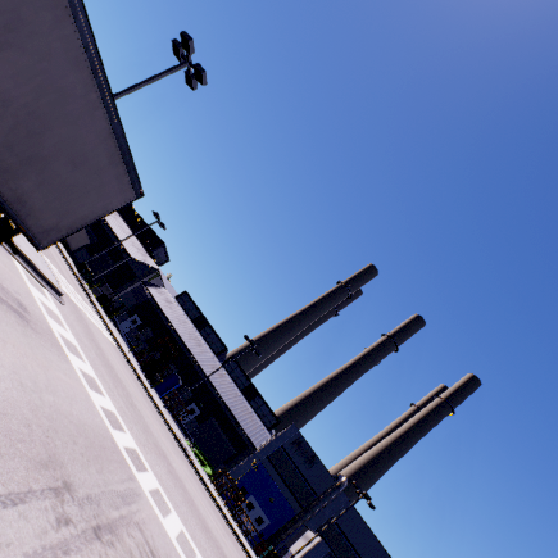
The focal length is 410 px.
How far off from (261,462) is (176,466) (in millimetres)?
22978

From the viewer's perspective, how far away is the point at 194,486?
22.5 m

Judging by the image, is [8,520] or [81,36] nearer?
[8,520]

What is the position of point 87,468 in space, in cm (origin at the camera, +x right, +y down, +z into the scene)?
(-355, 351, 708)

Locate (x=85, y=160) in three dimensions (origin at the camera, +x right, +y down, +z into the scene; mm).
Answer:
(-3996, -2403, 8102)

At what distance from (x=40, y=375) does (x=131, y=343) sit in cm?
4472

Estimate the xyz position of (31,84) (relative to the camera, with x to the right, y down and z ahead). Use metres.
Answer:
(-4.01, -3.13, 6.33)

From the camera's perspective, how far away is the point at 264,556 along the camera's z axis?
31.4 metres

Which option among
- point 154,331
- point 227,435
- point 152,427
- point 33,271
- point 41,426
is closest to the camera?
point 41,426

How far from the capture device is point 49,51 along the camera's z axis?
6.18 m

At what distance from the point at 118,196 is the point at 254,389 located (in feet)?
157

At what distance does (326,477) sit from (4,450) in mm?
41770

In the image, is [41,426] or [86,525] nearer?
[86,525]

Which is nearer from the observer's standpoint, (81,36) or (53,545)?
(53,545)

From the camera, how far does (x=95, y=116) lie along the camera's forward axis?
7527mm

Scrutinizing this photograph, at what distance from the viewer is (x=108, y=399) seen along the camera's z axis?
1342 cm

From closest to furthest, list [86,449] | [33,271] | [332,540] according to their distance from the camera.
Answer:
[86,449] → [33,271] → [332,540]

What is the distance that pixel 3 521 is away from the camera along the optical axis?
3720mm

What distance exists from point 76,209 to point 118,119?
2.30 m

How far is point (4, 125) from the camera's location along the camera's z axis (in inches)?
255

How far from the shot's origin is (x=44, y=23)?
5.86 m

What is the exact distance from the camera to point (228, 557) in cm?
1818

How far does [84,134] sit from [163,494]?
10813mm
